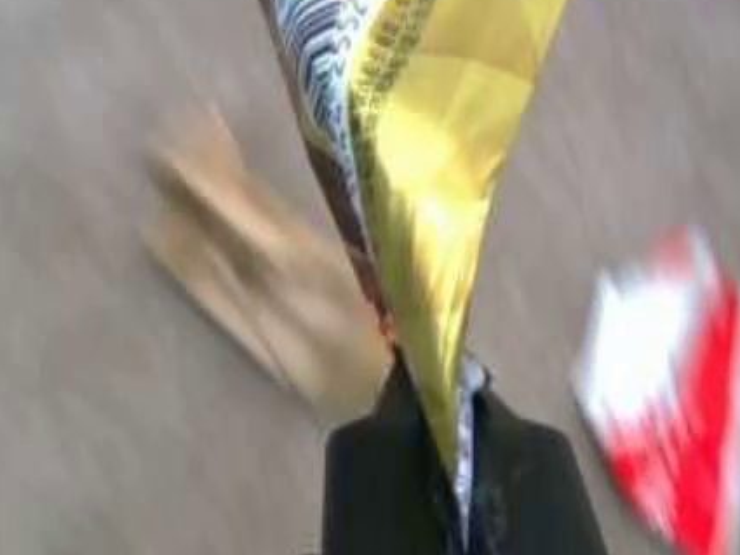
From this vantage point, how far off is the point at (342, 63)?

11.5 cm

Which of these two is further from the camera: the gold wrapper near (417, 73), the point at (14, 113)?

the point at (14, 113)

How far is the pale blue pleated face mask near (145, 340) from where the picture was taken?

no pale blue pleated face mask in this image

What distance separates the point at (94, 465) from the camera?

47.4 cm

